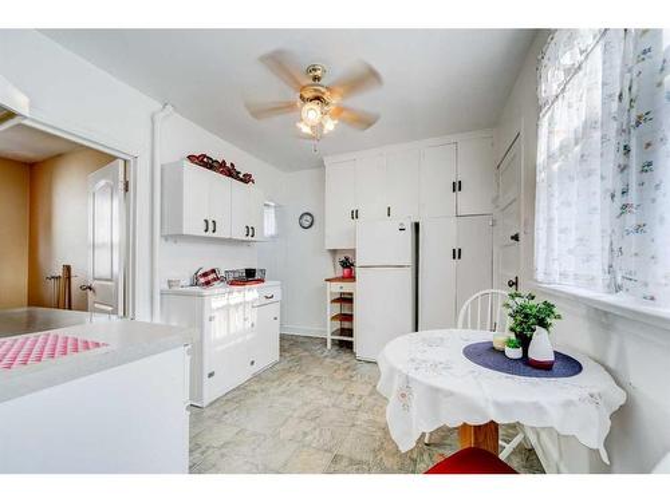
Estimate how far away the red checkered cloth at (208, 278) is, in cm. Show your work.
Edges: (195, 277), (221, 277)
Physical span ≈ 25.6 cm
Span in pixels = 221 - 195 = 26 px
Focal length ≈ 280 px
Distance from the camera = focal length * physical span / span in pixels = 280 * 25.6 / 26 = 275.7 cm
